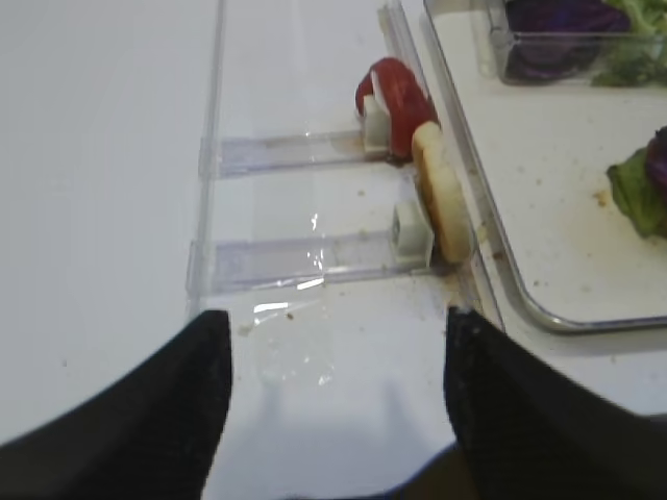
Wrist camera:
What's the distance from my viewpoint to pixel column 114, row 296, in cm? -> 32.3 cm
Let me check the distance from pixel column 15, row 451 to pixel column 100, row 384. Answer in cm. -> 25.1 cm
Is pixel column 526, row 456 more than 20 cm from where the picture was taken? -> no
